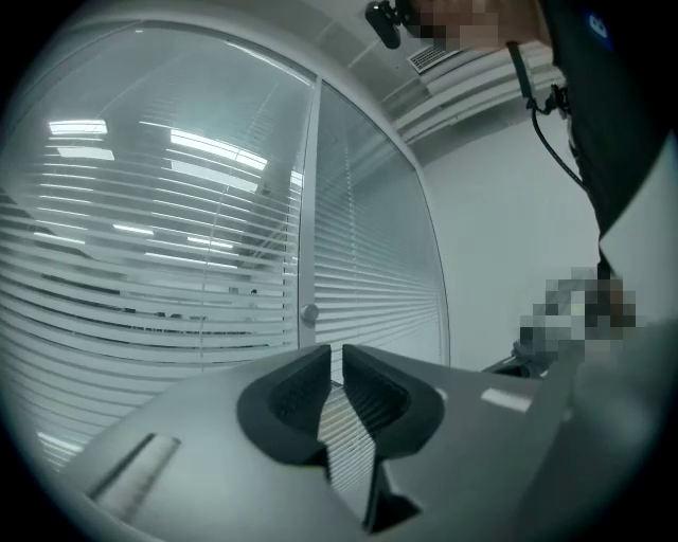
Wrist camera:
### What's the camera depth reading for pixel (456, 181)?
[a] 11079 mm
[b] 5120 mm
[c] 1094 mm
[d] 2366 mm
c

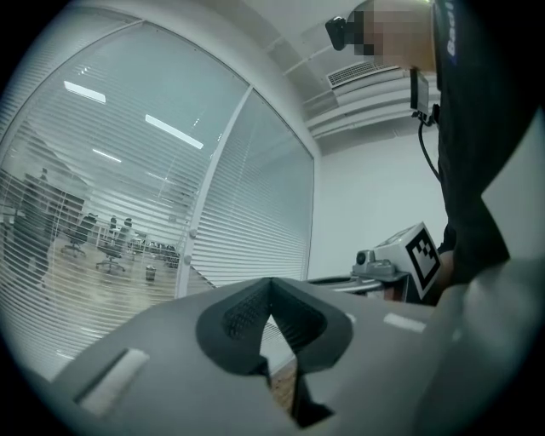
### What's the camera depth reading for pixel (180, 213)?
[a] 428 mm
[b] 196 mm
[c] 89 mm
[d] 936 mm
a

